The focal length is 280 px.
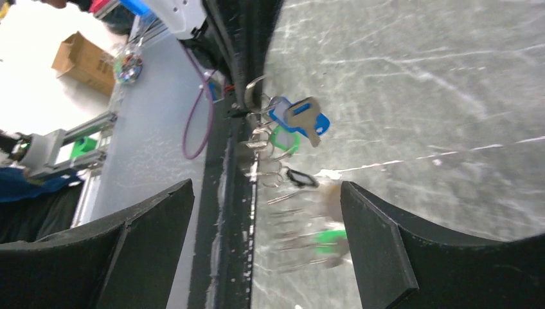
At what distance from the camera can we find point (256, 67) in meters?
0.162

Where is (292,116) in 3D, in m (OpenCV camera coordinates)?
(0.010, -0.025, 0.188)

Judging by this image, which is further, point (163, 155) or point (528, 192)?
point (163, 155)

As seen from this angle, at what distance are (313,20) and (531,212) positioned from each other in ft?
1.418

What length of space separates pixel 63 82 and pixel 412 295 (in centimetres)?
310.9

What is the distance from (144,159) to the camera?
2.110 feet

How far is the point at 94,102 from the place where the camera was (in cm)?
259.8

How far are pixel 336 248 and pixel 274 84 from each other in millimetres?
306

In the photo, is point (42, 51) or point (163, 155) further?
point (42, 51)

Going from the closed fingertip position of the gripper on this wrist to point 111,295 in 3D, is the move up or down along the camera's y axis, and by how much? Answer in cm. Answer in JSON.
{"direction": "down", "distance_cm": 2.0}

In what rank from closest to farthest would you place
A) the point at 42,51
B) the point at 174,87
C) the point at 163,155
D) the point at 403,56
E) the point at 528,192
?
the point at 528,192, the point at 403,56, the point at 163,155, the point at 174,87, the point at 42,51

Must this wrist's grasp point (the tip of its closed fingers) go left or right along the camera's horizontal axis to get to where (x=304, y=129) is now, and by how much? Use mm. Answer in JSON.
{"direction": "right", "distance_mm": 25}

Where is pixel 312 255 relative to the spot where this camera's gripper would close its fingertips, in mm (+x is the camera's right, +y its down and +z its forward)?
(51, 113, 211)

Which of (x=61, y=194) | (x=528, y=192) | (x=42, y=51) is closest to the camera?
(x=528, y=192)

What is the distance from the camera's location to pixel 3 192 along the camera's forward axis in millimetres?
842

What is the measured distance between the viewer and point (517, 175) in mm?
279

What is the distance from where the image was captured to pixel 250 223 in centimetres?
42.9

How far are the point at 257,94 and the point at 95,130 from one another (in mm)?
839

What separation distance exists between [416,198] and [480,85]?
155 mm

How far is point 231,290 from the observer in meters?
0.403

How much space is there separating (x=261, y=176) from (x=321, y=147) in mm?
109

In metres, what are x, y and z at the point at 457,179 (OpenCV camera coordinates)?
(0.199, 0.029, 0.306)

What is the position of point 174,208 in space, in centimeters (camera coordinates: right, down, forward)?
(-4.5, 2.4, 12.3)

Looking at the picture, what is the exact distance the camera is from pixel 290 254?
376mm

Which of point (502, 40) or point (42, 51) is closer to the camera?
point (502, 40)

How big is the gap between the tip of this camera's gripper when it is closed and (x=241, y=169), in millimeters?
331

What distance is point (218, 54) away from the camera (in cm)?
45.7
